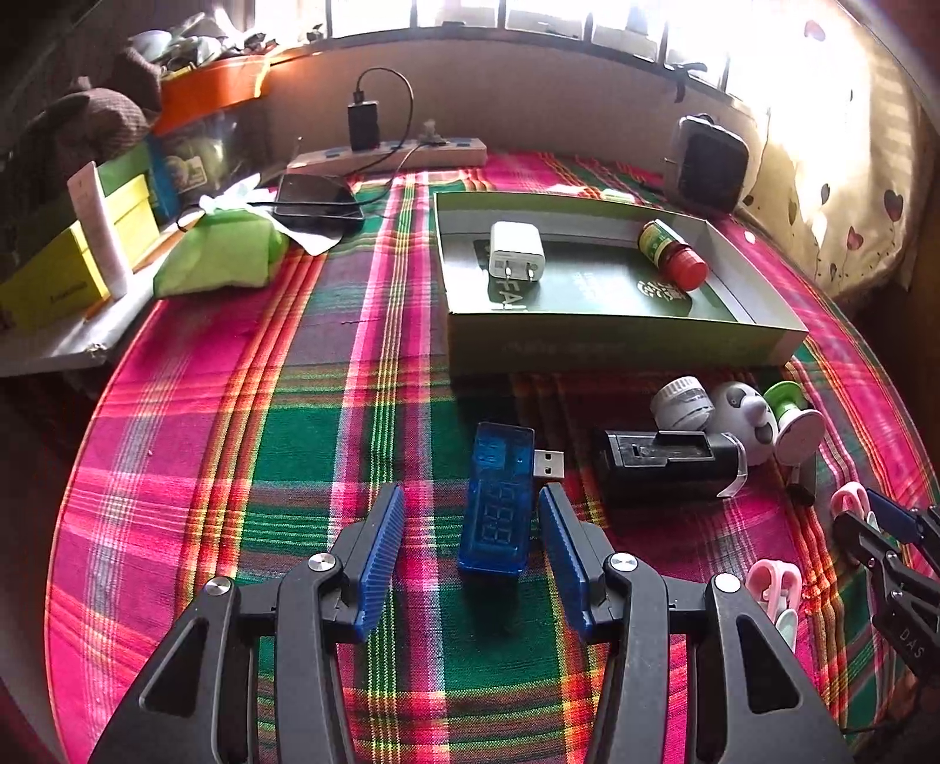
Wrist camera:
Q: If y grows downward from the top of the photo, does the white charger have a bigger y than the blue USB meter?
A: No.
Q: If crop_x is updated from the white charger's center x to the red-capped bottle seen at (673, 254)'s center x, does the crop move toward the right or left?
A: Right.
Q: When the red-capped bottle seen at (673, 254) and the white charger are slid together sideways, which edge of the red-capped bottle seen at (673, 254) makes contact, right or left?
A: Left.
